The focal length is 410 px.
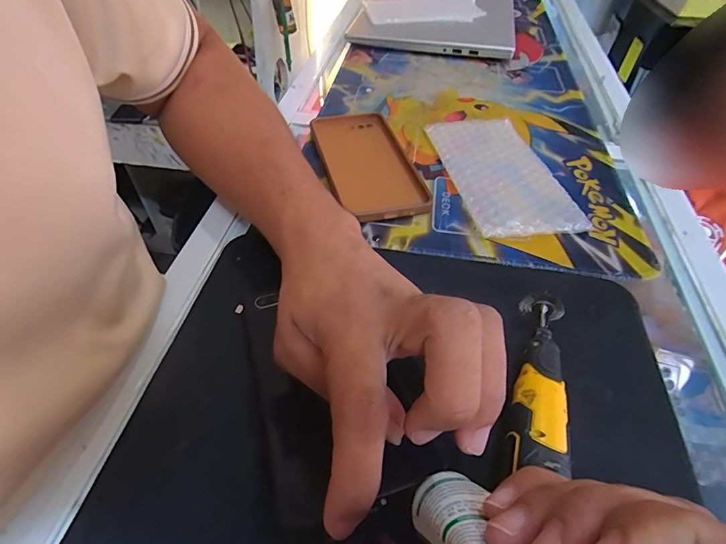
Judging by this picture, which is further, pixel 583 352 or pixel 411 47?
pixel 411 47

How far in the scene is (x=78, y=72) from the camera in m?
0.202

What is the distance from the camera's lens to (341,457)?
14.5 cm

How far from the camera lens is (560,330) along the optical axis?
0.291 metres

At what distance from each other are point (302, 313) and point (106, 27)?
21.3 cm

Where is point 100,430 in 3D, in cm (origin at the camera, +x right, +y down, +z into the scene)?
(-14.2, 8.6, 22.3)

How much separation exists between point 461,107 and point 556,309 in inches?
10.54

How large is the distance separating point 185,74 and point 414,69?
308 mm

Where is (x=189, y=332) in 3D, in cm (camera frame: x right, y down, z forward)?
(-11.4, 4.0, 26.9)

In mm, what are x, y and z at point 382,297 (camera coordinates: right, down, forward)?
(9, 11, 177)

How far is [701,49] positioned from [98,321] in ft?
3.296

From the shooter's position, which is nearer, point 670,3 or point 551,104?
point 551,104

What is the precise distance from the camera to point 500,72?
1.709 ft

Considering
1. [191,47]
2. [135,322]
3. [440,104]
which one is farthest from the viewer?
[440,104]

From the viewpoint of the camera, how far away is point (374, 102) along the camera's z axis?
46.1cm

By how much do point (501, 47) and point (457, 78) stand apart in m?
0.073

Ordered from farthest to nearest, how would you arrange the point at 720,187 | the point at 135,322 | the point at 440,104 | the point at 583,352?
1. the point at 720,187
2. the point at 440,104
3. the point at 583,352
4. the point at 135,322

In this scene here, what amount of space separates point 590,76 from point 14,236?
62.5 centimetres

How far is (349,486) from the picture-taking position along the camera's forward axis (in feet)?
0.471

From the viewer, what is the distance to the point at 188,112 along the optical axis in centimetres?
31.9

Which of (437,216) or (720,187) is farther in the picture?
(720,187)

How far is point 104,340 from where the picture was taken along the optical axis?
21.6 centimetres

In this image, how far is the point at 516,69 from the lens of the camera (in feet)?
1.722
